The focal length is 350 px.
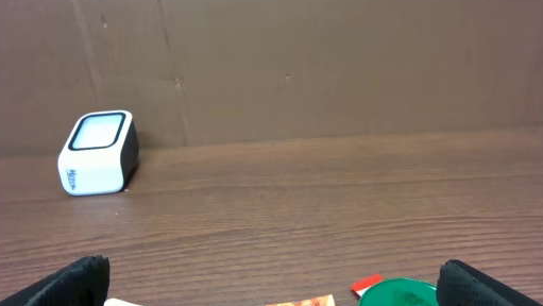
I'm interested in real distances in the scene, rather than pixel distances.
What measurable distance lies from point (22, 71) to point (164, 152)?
0.28 m

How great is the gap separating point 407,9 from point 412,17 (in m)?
0.02

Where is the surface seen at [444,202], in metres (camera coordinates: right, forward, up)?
(0.213, 0.421, -0.061)

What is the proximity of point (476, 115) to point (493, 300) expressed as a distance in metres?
0.64

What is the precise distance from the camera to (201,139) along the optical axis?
645 mm

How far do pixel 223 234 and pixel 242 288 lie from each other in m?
0.09

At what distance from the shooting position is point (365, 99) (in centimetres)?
60.5

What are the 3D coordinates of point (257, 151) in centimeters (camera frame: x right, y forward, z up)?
(-2.4, 59.4, 0.3)

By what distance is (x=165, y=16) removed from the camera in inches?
21.72

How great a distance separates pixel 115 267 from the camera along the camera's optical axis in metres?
0.36

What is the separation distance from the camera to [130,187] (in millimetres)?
517

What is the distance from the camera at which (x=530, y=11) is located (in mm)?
540

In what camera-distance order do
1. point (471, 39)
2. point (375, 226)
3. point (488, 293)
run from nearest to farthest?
point (488, 293)
point (375, 226)
point (471, 39)

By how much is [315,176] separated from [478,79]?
347 millimetres

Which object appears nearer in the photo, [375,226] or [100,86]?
[375,226]

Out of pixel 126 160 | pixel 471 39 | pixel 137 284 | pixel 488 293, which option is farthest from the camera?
pixel 471 39

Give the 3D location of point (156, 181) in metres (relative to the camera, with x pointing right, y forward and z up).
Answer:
(-0.175, 0.527, -0.043)

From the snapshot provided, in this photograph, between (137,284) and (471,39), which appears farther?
(471,39)

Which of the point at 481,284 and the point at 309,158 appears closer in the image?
the point at 481,284

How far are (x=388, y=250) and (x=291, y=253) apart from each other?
100 millimetres

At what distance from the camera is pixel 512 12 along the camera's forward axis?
0.54 meters

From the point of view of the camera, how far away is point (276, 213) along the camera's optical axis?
430mm

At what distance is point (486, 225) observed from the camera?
14.84 inches
